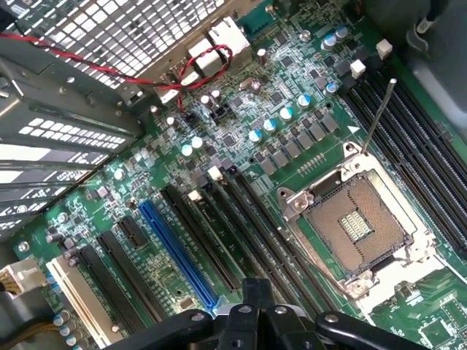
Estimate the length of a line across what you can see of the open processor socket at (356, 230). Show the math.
Actual span ≈ 7.6 cm
Opposite edges: (313, 260), (404, 198)
Span in the image = sqrt((404 - 313)^2 + (260 - 198)^2) = 110 px
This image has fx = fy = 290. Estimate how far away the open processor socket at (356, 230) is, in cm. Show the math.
Distance from the camera = focal length * actual span / span in the image = 290 * 7.6 / 110 = 20.0 cm
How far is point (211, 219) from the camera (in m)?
0.194
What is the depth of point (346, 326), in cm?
8.8
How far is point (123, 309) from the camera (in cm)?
21.4
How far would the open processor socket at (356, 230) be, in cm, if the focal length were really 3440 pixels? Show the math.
Distance from the camera = focal length * actual span / span in the image = 3440 * 7.6 / 110 = 237.7 cm
